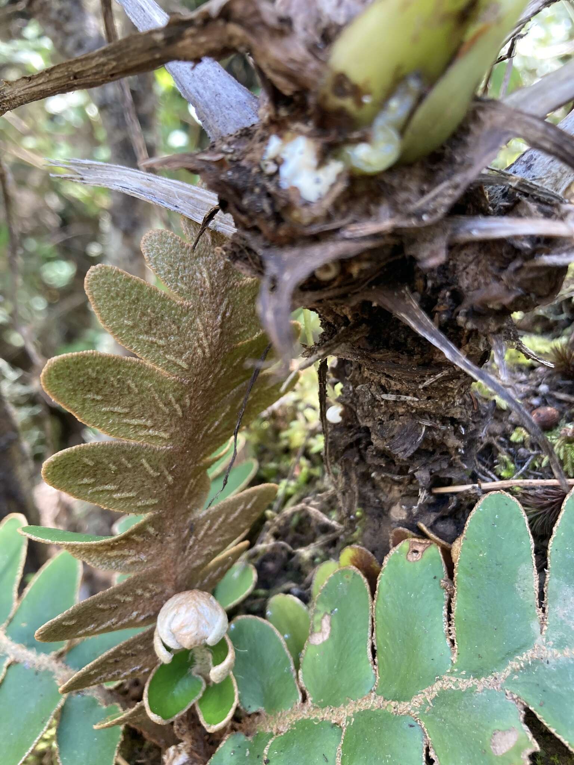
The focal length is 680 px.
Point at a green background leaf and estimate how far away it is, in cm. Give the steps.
Location: (494, 587)
Opposite edges: (487, 675), (500, 492)
Size in pixels = √((500 − 487)² + (675 − 492)²) = 183 px
Real size ≈ 3.8 cm
Distance = focal length × real size ÷ size in pixels = 680 × 3.8 ÷ 183 = 14.1 cm
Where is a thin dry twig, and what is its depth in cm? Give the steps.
Location: (240, 419)
Opposite edges: (209, 506), (270, 343)
Size in pixels = √((270 − 209)² + (506 − 343)²) = 174 px
Real size ≈ 3.5 cm
Distance = focal length × real size ÷ size in pixels = 680 × 3.5 ÷ 174 = 13.7 cm
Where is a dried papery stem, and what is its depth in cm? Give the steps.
Location: (149, 189)
Opposite edges: (48, 161), (232, 219)
Size in pixels = √((232 − 48)² + (219 − 161)²) = 193 px
Real size ≈ 4.1 cm
Distance = focal length × real size ÷ size in pixels = 680 × 4.1 ÷ 193 = 14.4 cm
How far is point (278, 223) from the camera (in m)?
0.11
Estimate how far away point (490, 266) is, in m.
0.12
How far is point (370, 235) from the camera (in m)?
0.10
